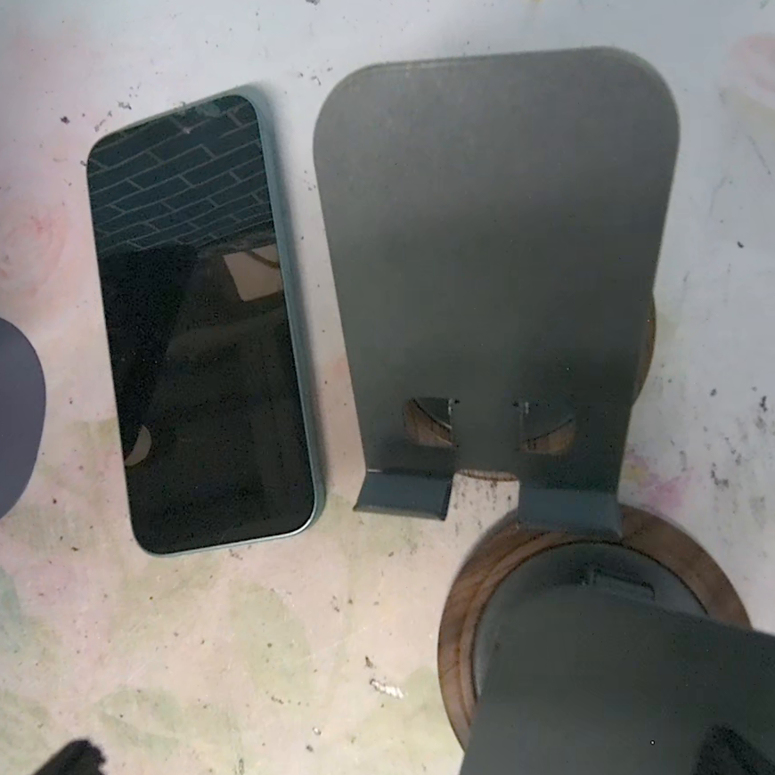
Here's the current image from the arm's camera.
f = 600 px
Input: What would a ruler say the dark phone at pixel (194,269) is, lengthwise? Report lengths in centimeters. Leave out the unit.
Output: 14.7
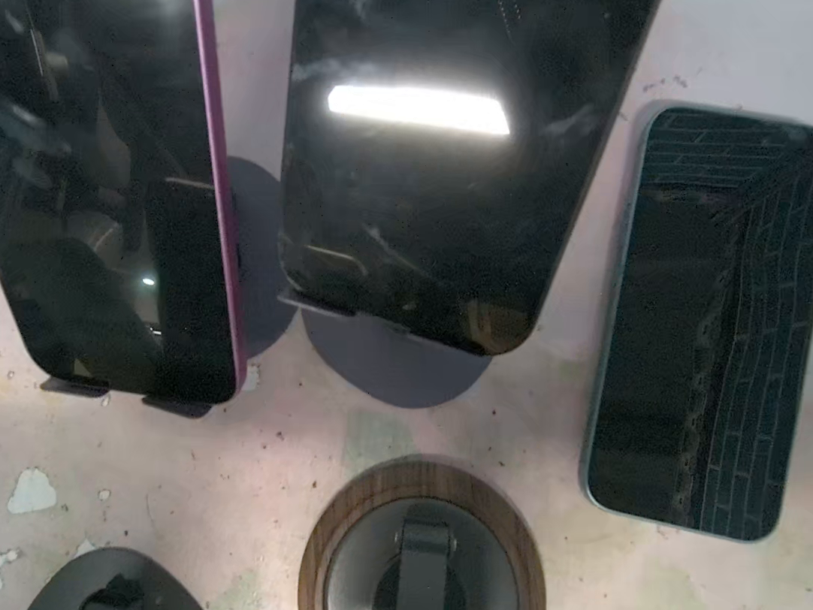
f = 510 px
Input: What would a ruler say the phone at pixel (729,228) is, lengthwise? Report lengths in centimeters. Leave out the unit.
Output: 14.6
